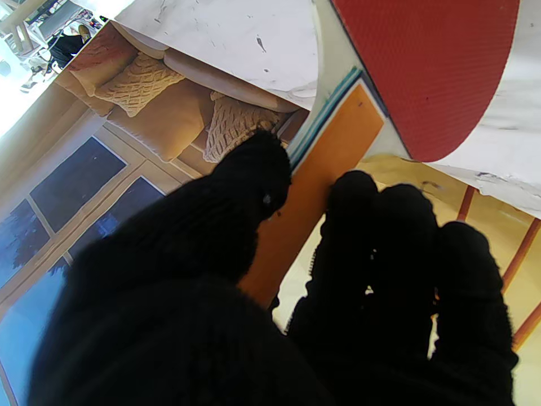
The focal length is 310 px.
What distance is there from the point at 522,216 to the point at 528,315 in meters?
0.135

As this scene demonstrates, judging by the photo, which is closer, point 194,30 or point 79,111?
point 194,30

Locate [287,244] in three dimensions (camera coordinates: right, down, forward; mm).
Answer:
(7, 16, 116)

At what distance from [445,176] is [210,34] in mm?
442

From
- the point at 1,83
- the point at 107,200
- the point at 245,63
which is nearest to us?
the point at 245,63

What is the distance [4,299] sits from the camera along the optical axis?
26.07 inches

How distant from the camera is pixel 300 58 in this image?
16.13 inches

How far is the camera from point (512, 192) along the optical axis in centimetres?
34.1

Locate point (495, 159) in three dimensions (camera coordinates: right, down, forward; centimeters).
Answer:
(24.8, -4.8, 31.9)

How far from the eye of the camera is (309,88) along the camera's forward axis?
45.3 cm

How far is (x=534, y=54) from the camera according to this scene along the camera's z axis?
0.685 feet

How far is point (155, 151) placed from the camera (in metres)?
0.725

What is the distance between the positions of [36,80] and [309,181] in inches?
151.93

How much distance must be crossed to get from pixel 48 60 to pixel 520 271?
3.843 m

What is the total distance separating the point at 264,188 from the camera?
8.7 cm

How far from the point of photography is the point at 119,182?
71.8cm

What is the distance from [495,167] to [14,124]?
1164 millimetres

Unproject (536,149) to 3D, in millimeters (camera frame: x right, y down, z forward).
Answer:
(255, -51, 272)

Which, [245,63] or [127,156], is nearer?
[245,63]

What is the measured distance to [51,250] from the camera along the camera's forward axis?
2.250 feet

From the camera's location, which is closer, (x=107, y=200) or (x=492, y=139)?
(x=492, y=139)

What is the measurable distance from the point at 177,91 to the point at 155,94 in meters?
0.071

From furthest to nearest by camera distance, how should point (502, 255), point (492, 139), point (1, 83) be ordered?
point (1, 83)
point (502, 255)
point (492, 139)
